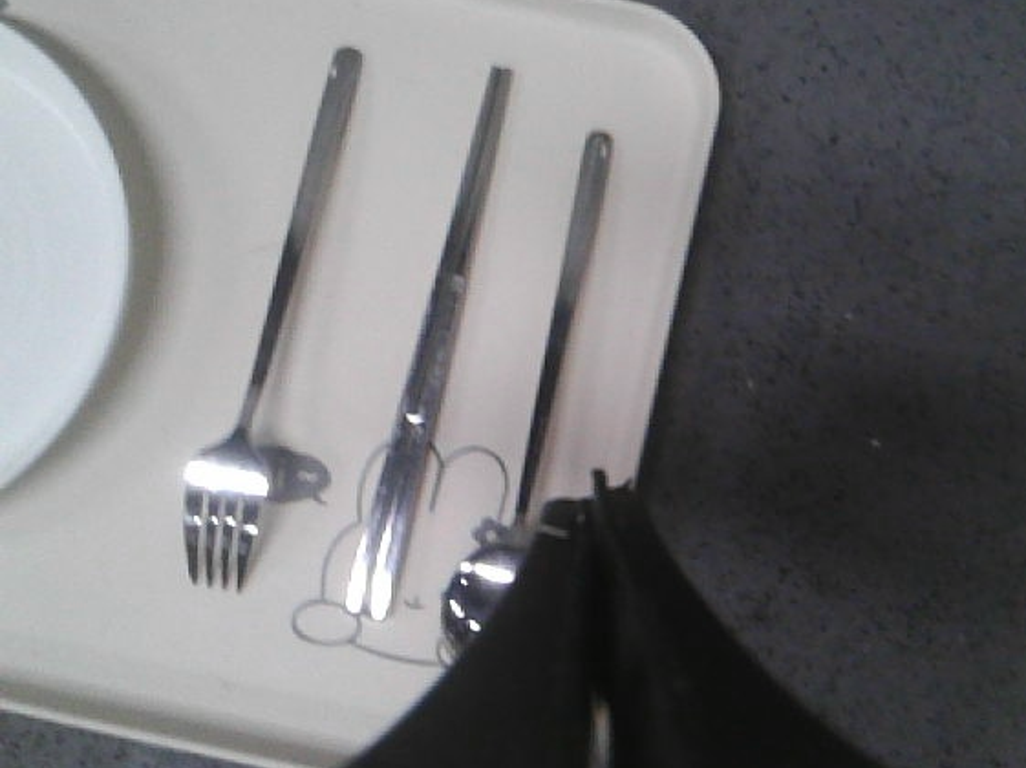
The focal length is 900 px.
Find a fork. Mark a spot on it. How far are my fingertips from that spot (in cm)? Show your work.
Where the fingertips would meet: at (602, 566), depth ≈ 11.7 cm
Fork: at (229, 476), depth ≈ 28.5 cm
Forward = object depth − fingertip depth = 28.5 − 11.7 = 16.8 cm
Right of the fingertips ≈ -11.3 cm
Down from the fingertips ≈ 1.7 cm
Total distance = √(forward² + right² + down²) = √(16.8² + (-11.3)² + 1.7²) = 20.3 cm
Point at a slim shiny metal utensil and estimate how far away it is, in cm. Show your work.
Position in the image: (375, 573)
Edges: (365, 611), (508, 70)
Size in pixels = √((508 − 365)² + (611 − 70)²) = 560 px
Physical size ≈ 18.4 cm
Depth = focal length × physical size / size in pixels = 900 × 18.4 / 560 = 29.6 cm
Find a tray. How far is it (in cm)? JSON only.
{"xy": [196, 24], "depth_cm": 30.7}
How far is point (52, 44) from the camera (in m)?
0.305
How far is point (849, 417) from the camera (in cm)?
29.9
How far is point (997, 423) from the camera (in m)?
0.300
